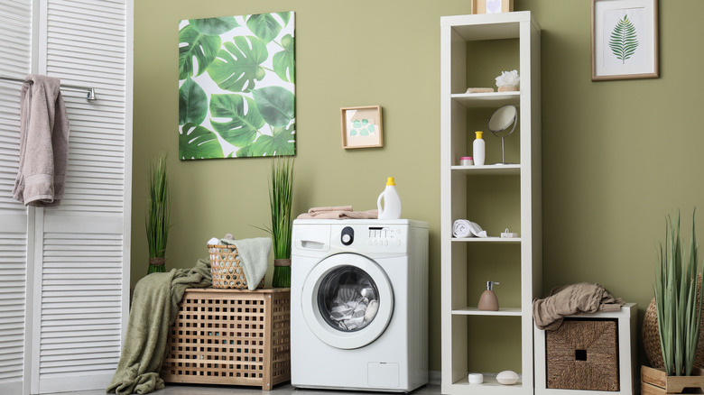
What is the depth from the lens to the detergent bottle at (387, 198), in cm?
390.2
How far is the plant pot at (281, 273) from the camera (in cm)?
426.6
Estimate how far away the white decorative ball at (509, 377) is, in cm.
372.9
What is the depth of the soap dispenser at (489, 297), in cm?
382.6
